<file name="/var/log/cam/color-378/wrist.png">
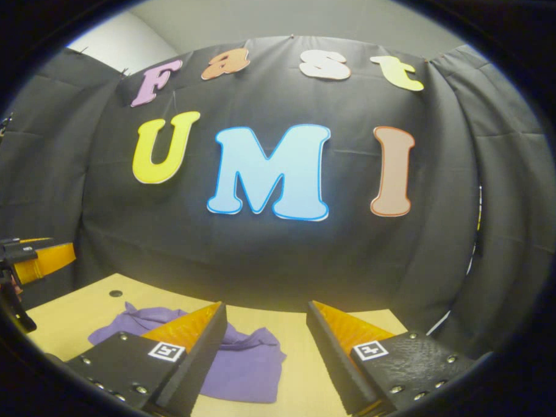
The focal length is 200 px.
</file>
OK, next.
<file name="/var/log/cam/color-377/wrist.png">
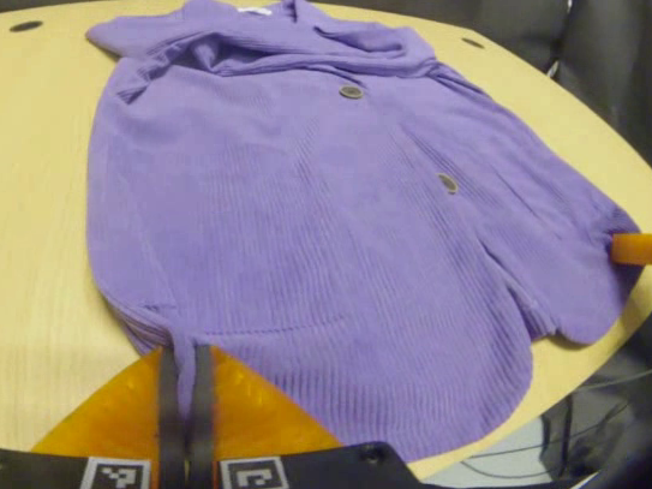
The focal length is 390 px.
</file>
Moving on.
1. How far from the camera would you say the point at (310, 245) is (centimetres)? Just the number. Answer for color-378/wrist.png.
53.2
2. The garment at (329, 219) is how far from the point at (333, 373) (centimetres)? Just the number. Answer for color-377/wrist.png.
11.2
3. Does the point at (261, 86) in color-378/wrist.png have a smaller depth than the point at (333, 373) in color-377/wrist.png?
nope
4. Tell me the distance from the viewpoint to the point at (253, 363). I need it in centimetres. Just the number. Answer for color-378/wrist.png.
30.4
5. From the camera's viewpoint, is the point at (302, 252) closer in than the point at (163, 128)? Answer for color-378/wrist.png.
yep
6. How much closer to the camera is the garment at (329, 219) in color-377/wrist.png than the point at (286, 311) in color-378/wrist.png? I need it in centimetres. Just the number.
31.7
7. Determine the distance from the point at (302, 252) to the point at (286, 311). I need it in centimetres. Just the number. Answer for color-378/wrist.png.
25.2
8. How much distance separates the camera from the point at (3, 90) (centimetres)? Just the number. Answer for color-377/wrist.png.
27.4
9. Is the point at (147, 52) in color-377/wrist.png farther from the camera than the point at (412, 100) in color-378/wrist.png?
nope
